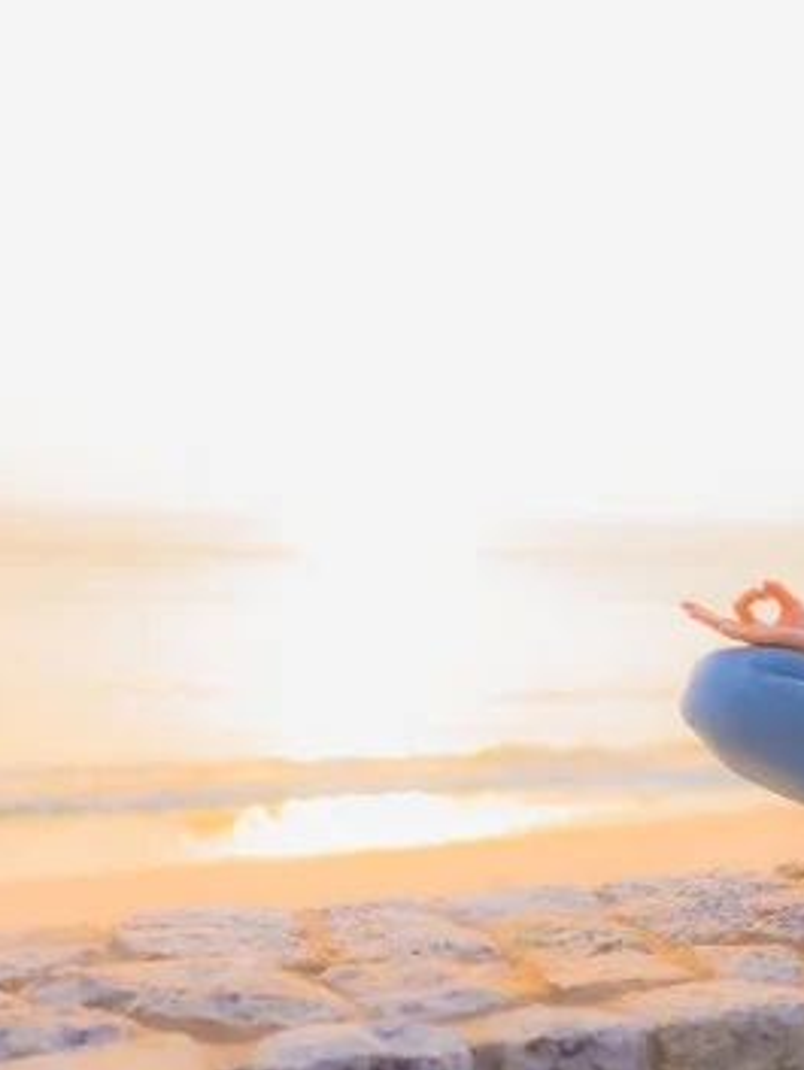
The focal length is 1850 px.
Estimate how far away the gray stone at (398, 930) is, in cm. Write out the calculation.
Edge pixels: (326, 945), (496, 945)
Real size ≈ 24.9 cm
Size in the image = 496 - 326 = 170 px
Depth = focal length * real size / size in the image = 1850 * 24.9 / 170 = 271.0 cm
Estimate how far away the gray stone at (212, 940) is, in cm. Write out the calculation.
Edge pixels: (113, 931), (309, 941)
Real size ≈ 28.7 cm
Size in the image = sqrt((309 - 113)^2 + (941 - 931)^2) = 196 px
Depth = focal length * real size / size in the image = 1850 * 28.7 / 196 = 270.9 cm
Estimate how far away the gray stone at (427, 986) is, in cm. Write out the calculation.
Edge pixels: (333, 988), (531, 988)
Real size ≈ 25.6 cm
Size in the image = 531 - 333 = 198 px
Depth = focal length * real size / size in the image = 1850 * 25.6 / 198 = 239.2 cm
